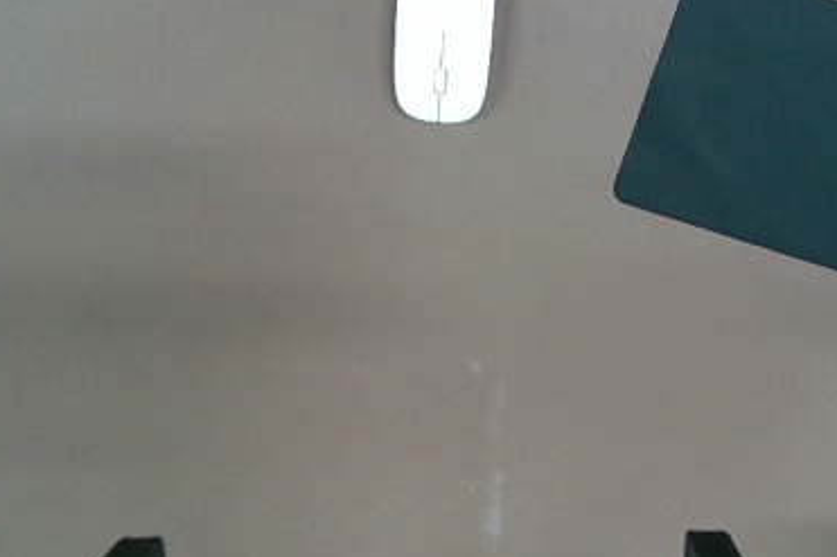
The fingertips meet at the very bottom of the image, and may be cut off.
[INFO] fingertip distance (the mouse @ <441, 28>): 40.0 centimeters.
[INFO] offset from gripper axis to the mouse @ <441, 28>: Left by 1.7 centimeters; up by 14.4 centimeters.
